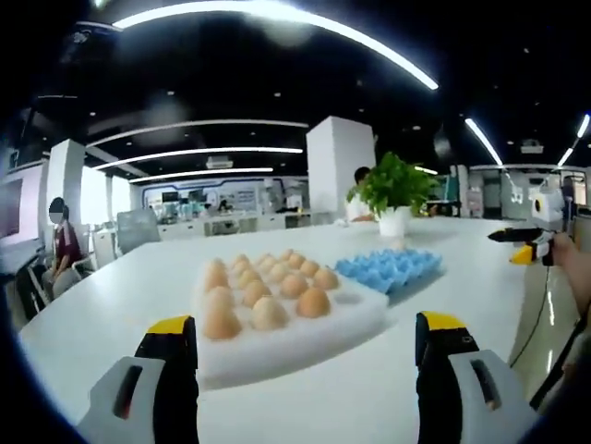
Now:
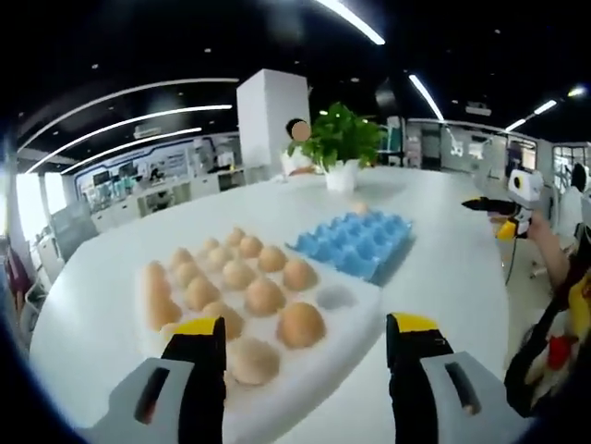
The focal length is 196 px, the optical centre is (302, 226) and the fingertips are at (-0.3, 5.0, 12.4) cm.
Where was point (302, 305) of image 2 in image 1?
[317, 290]
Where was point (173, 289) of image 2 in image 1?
[229, 277]
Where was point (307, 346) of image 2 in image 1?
[312, 318]
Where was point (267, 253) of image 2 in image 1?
[306, 265]
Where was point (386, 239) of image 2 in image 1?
[408, 268]
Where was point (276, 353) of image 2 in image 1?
[288, 318]
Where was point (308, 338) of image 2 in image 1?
[314, 313]
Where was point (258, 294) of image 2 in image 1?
[290, 283]
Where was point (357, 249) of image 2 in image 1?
[380, 272]
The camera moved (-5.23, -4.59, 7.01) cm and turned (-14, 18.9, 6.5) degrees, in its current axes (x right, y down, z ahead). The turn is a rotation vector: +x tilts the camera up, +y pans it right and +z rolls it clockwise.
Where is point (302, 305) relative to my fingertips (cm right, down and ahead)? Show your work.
Match in image 1: (317, 290)
Lens distortion: small
Without the rotation = (317, 290) rotated by (14, -18.9, -6.5) degrees = (256, 242)
Disparity in y = 242 − 305 = -63 px
Pixels from centre = 242 − 226 = 16 px
Depth = (focal length × move down − pixels from centre × move ahead) / disparity = (196 × (-4.59) − 16 × 7.01) / (-63) = (-899.64 − 112.16) / (-63) = -1011.8 / (-63) = 16.1 cm
Right of the camera ≈ 0.0 cm
Down from the camera ≈ 6.8 cm
From the fingertips = (right, down, depth) − fingertips = (0.0, 6.8, 16.1) − (-0.3, 5.0, 12.4) = (0.3, 1.8, 3.7) cm
Between the fingers? no
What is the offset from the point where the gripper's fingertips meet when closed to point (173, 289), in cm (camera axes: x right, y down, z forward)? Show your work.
Match in image 1: (229, 277)
Lens distortion: too large to triangulate
Depth by eye ≈ 20.0 cm
Right of the camera ≈ -16.4 cm
Down from the camera ≈ 8.1 cm
From the fingertips = (right, down, depth) − fingertips = (-16.4, 8.1, 20.0) − (-0.3, 5.0, 12.4) = (-16.1, 3.1, 7.6) cm
Between the fingers? no
